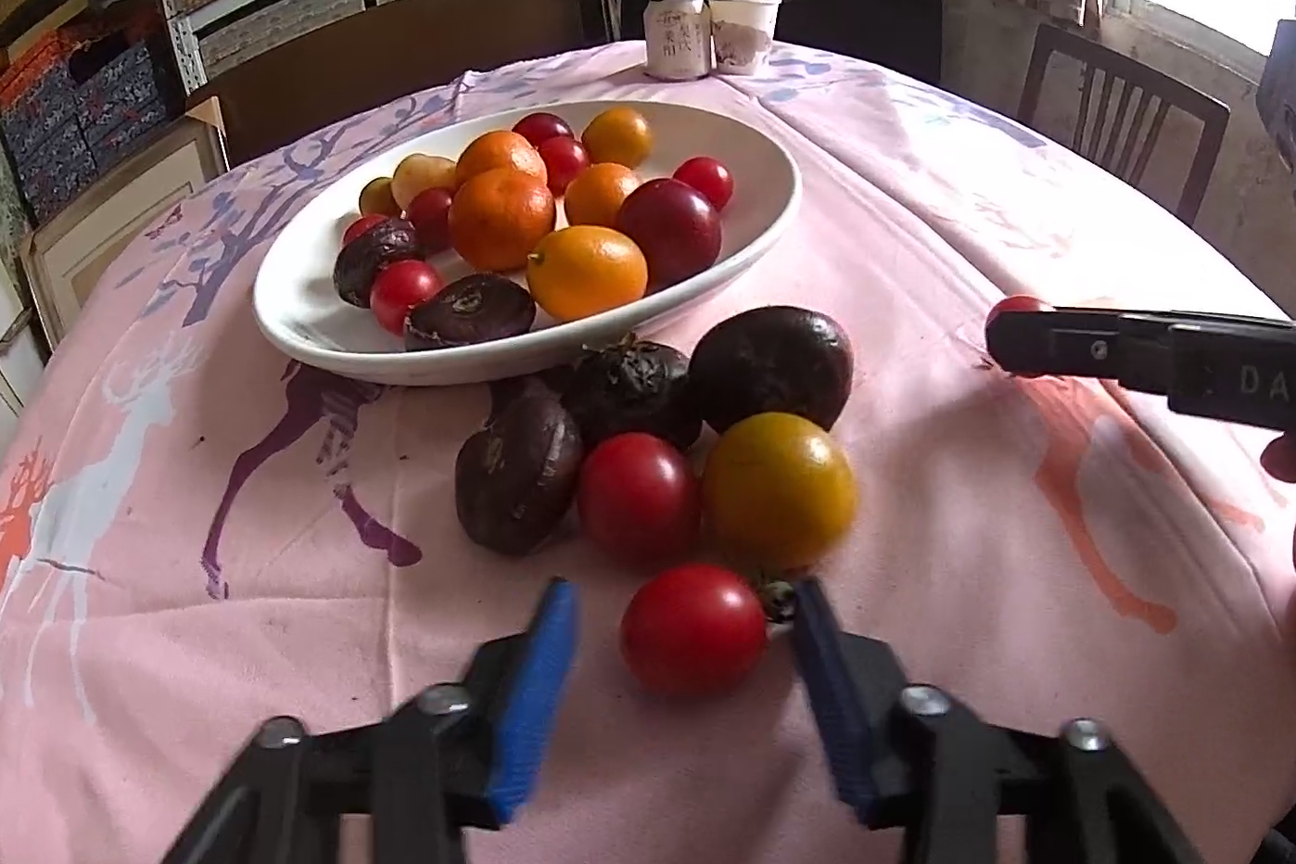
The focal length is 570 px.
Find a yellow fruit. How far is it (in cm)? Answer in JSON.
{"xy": [780, 491], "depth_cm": 12.3}
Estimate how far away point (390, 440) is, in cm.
17.9
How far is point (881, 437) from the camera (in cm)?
16.9
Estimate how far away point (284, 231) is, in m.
0.225
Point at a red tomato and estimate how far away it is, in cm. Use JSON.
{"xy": [692, 626], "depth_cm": 11.1}
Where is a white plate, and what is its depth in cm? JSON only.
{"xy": [300, 311], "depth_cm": 20.5}
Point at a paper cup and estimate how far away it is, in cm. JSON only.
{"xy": [743, 23], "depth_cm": 44.0}
